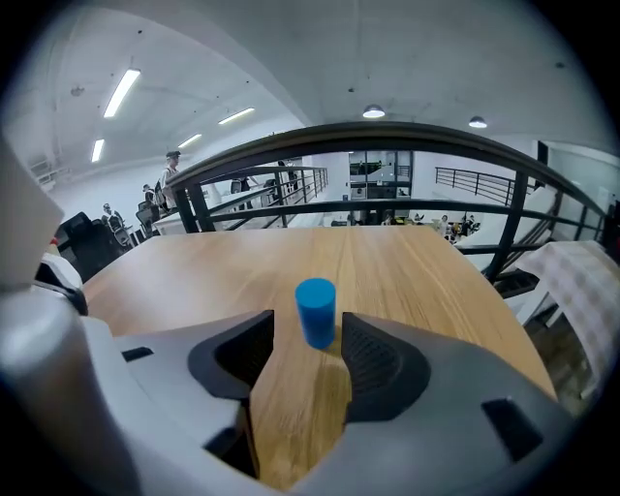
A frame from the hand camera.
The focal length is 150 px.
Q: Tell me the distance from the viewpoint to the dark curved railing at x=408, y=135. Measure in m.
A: 0.299
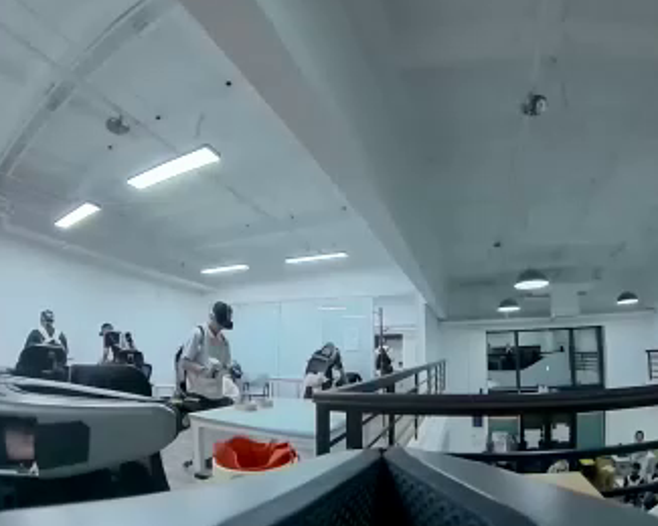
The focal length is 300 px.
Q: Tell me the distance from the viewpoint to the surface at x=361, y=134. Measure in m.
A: 1.700
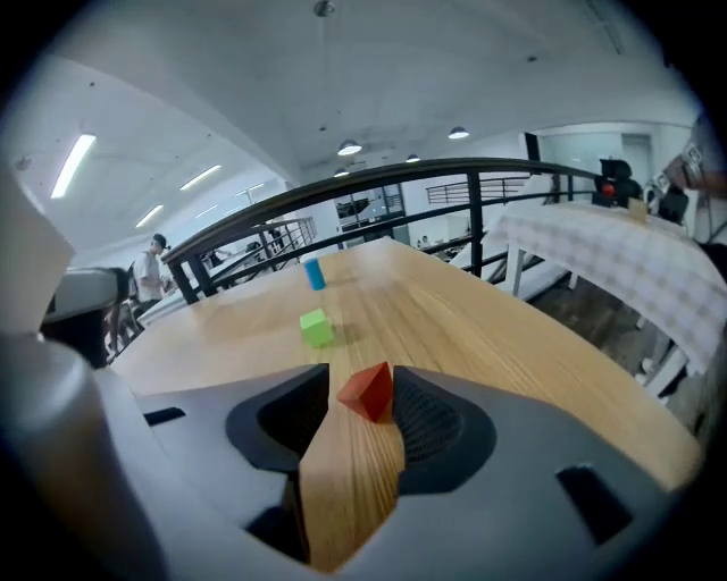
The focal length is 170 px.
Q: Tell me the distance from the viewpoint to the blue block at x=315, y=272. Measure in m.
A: 0.325
